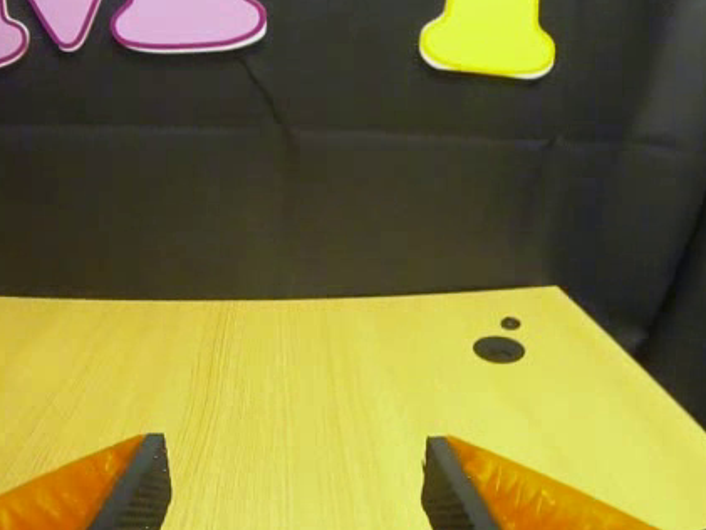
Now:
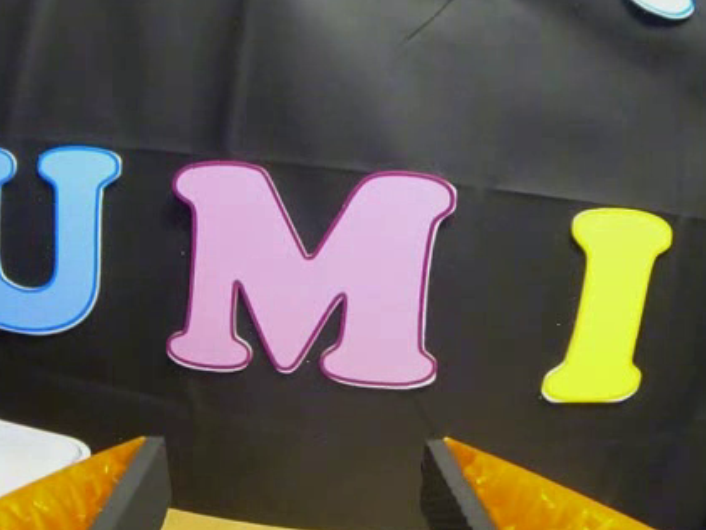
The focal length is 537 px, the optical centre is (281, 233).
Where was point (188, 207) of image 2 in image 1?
out of view
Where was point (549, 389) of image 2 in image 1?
[429, 49]
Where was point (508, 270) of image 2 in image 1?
out of view
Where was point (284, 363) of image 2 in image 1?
[67, 38]
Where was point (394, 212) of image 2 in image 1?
out of view
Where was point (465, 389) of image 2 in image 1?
[314, 54]
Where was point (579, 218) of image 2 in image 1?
out of view
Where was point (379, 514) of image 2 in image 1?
[242, 251]
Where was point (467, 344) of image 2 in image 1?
out of view
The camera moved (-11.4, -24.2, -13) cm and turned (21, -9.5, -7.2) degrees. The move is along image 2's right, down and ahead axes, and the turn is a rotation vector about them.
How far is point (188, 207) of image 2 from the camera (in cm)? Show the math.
Same point in image 1: out of view, so can't triangulate
Estimated depth ≈ 70.1 cm
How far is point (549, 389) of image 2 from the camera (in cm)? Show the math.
Same point in image 1: (429, 49)
Lens distortion: too large to triangulate
Estimated depth ≈ 67.1 cm
